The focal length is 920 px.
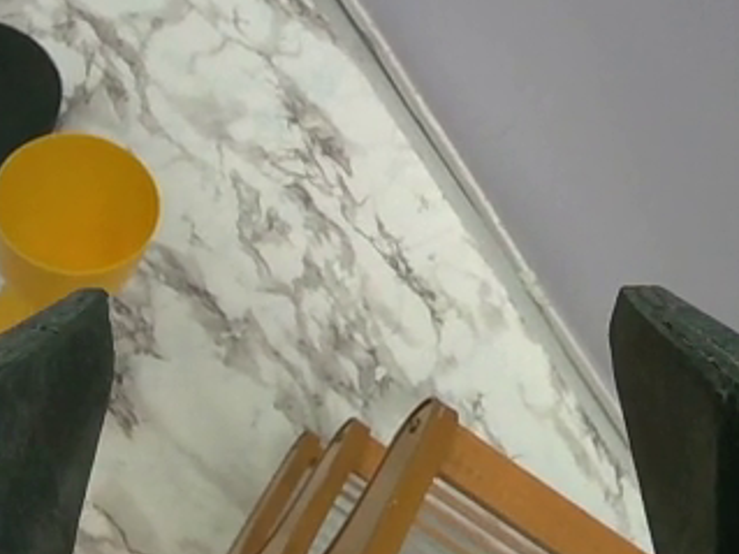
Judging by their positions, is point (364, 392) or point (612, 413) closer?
point (364, 392)

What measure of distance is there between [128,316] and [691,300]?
407 mm

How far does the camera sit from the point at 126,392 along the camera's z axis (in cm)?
61.0

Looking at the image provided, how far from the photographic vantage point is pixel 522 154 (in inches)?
29.79

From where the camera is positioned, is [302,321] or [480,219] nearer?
[302,321]

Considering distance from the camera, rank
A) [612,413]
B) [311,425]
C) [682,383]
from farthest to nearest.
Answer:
[612,413] → [311,425] → [682,383]

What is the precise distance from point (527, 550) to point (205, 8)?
57.5 cm

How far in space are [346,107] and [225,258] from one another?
0.191 metres

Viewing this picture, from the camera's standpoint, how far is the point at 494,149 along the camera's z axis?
780mm

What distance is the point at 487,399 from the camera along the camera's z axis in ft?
2.346

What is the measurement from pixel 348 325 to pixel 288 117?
187 mm

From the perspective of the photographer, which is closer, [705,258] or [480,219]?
[705,258]

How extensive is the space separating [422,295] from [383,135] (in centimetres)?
15.1

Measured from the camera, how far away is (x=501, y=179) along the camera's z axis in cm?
78.8

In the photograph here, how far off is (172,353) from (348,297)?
14.3cm

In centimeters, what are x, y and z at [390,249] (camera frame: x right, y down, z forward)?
(1.7, -2.3, 74.1)

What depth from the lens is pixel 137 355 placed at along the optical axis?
624 mm

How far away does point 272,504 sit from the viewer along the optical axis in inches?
22.82

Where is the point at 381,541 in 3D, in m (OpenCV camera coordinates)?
(0.004, 0.086, 0.308)

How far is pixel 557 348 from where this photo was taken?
0.764 metres

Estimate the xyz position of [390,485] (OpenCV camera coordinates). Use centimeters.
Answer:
(0.8, 7.3, 32.8)

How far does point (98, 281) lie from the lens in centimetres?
46.9

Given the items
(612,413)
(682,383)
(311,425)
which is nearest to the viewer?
(682,383)
